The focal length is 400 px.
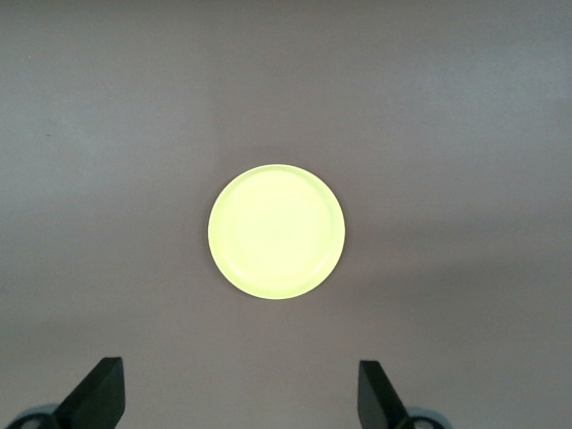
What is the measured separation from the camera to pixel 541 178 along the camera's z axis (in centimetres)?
56.7

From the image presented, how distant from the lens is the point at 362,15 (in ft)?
1.741

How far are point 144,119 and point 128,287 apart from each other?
23.3 centimetres

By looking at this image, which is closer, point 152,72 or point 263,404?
point 152,72

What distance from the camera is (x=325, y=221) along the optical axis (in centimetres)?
55.0

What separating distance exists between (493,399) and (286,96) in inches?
21.18

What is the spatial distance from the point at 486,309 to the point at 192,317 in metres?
0.426

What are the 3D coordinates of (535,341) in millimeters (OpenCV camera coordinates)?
(367, 188, 592)

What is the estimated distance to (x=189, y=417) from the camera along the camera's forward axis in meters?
0.574

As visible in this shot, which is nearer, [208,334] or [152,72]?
[152,72]

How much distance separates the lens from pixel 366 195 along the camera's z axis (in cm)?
55.6

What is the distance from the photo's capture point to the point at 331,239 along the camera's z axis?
554 millimetres

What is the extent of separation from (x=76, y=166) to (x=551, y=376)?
749 millimetres

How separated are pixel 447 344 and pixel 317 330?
7.60 inches

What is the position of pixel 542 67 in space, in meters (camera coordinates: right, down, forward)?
(0.345, -0.198, 0.552)

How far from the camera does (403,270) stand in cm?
57.0

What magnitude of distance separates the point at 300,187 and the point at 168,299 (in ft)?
0.798

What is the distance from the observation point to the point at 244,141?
539mm

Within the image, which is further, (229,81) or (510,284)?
(510,284)

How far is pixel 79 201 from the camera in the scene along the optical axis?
0.534 metres

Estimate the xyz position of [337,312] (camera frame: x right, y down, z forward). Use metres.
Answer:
(0.073, 0.141, 0.571)
